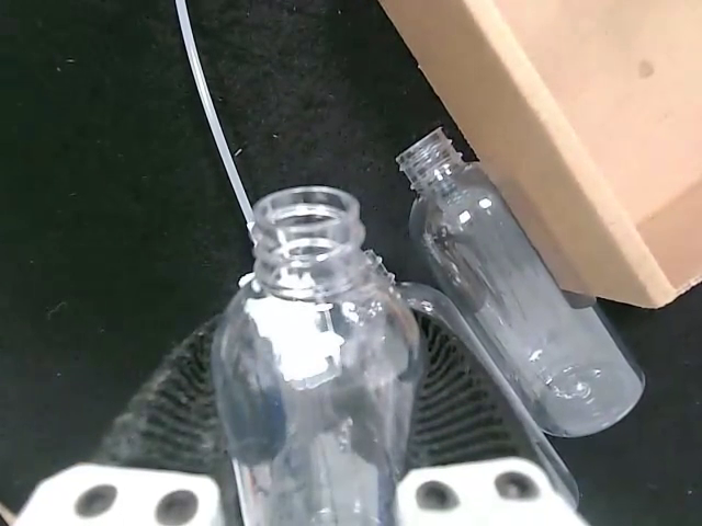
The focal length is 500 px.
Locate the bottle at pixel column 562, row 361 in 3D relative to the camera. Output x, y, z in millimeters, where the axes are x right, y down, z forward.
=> (72, 35, 166)
